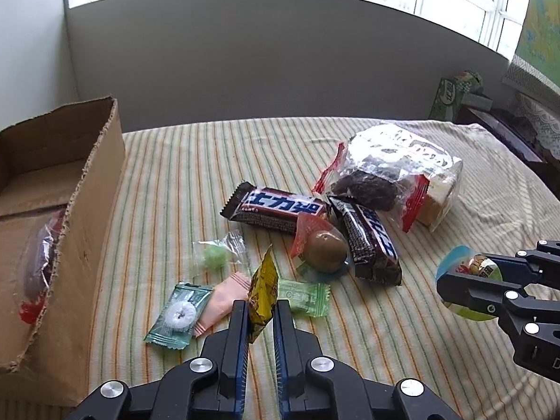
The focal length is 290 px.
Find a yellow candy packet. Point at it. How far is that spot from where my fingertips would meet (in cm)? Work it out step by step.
Where the fingertips would meet: at (260, 310), depth: about 13.1 cm
Yellow candy packet: at (263, 293), depth: about 11.4 cm
Forward = object depth - fingertip depth = 11.4 - 13.1 = -1.7 cm
Right of the fingertips: about 0.1 cm
Down from the fingertips: about -1.1 cm
Total distance = sqrt(forward^2 + right^2 + down^2) = sqrt((-1.7)^2 + 0.1^2 + (-1.1)^2) = 2.0 cm
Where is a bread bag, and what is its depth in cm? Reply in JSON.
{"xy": [403, 166], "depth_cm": 22.4}
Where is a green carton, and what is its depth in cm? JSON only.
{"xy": [453, 92], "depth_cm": 71.4}
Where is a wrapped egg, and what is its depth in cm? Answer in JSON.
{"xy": [326, 246], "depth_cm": 17.8}
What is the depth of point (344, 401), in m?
0.063
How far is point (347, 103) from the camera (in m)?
0.773
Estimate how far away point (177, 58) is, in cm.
58.6
